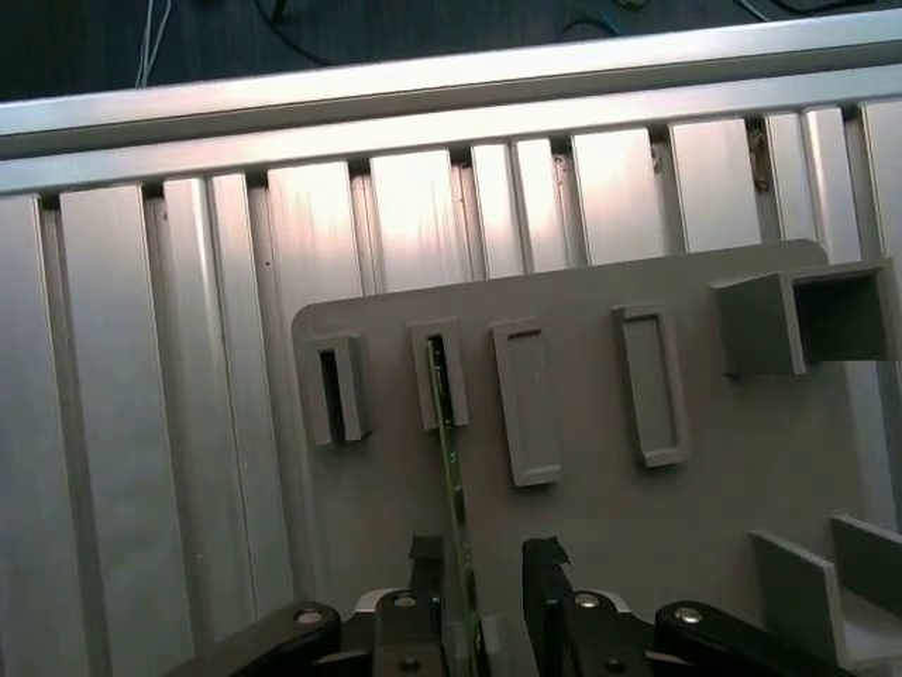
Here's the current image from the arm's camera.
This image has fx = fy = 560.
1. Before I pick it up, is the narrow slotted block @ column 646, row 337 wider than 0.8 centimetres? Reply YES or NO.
YES
